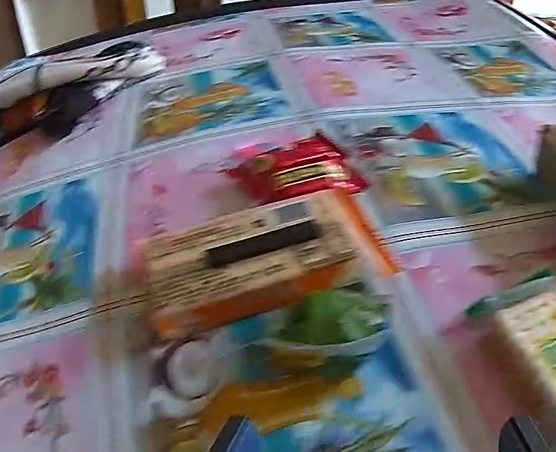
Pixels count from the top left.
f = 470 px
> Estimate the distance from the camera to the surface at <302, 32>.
0.512 m
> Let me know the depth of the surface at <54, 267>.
0.265 m
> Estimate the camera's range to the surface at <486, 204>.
0.273 m
